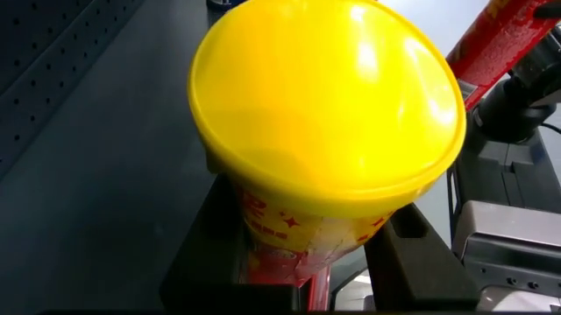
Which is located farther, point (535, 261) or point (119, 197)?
point (535, 261)

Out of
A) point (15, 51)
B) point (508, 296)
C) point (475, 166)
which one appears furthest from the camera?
point (475, 166)

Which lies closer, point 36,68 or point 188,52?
point 36,68

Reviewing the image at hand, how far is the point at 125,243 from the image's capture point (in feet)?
0.813

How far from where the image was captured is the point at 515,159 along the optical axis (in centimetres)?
44.2

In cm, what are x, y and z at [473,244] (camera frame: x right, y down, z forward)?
(26.5, 11.1, 39.1)

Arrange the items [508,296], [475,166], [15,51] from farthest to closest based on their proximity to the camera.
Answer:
[475,166], [508,296], [15,51]

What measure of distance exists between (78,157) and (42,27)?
13.7 centimetres

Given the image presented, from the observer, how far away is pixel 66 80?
1.074 ft

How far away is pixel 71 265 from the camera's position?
0.237 m

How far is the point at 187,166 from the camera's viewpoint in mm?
289

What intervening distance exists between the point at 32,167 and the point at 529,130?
2.097 feet

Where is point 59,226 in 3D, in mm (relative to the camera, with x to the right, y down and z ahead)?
(-195, 56, 252)

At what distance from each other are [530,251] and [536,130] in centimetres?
19.8

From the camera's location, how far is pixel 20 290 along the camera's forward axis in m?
0.226

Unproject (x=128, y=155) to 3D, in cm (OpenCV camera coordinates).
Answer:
(-15.4, -0.8, 29.1)

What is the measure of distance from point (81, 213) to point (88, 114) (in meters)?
0.120

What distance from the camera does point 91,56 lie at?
0.358 metres

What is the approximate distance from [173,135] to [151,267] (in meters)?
0.135

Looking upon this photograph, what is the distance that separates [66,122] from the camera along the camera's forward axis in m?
0.309

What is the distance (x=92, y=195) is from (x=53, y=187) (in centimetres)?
4.0

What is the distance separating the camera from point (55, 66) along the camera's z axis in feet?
1.018
